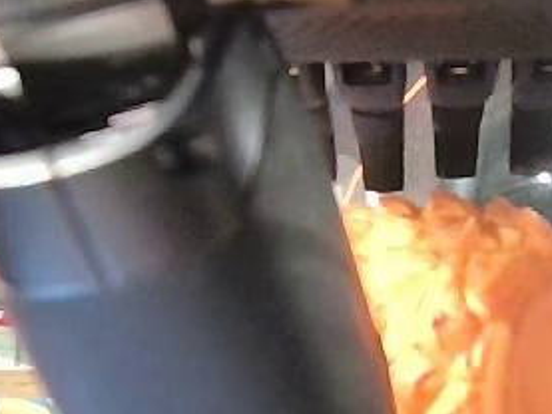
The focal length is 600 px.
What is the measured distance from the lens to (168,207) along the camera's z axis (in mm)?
45

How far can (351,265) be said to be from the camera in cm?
6.0

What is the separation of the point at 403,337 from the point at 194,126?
84 millimetres

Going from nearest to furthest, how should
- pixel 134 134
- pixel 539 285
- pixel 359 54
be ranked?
pixel 134 134 → pixel 359 54 → pixel 539 285

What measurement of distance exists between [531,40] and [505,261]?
0.058 meters

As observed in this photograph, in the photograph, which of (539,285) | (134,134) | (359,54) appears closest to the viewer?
(134,134)

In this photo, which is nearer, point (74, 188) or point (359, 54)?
point (74, 188)

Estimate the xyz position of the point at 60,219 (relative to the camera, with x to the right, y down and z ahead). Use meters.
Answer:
(-0.014, 0.001, 0.045)

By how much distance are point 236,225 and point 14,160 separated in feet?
0.051

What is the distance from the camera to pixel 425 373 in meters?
0.111

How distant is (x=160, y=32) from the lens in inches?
1.93

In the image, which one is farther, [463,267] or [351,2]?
[463,267]

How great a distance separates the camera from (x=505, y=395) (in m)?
0.104

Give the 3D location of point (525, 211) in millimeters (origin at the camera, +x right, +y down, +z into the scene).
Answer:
(55, 1, 126)

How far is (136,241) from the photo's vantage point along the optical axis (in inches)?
1.78

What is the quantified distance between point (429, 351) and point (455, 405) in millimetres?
11

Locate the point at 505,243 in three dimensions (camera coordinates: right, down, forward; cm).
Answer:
(4.8, 0.8, 12.0)

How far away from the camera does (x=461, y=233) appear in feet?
0.407

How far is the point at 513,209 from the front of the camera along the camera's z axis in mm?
127

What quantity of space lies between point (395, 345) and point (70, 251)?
8.4 centimetres

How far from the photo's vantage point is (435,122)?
14.1 centimetres
